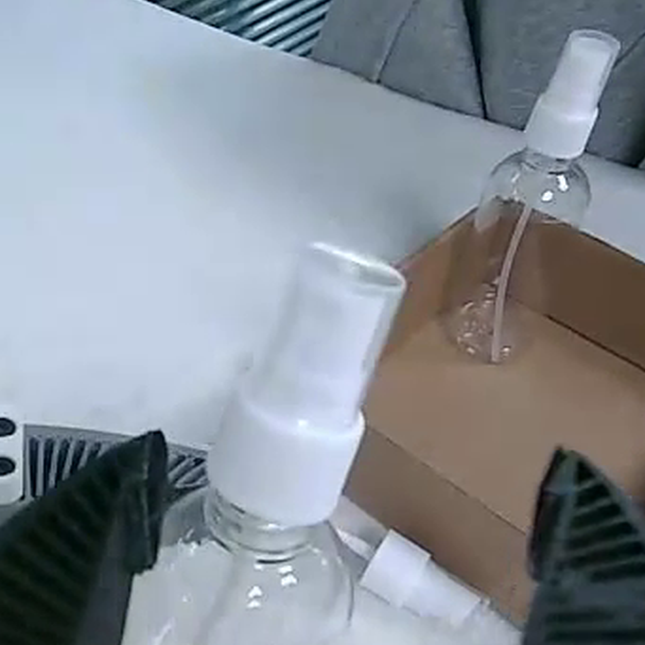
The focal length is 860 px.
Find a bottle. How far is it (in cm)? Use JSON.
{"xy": [541, 184], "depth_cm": 35.3}
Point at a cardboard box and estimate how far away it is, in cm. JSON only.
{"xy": [638, 371], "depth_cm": 40.1}
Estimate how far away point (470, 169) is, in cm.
52.0
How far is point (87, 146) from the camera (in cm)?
54.1
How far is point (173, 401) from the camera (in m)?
0.391
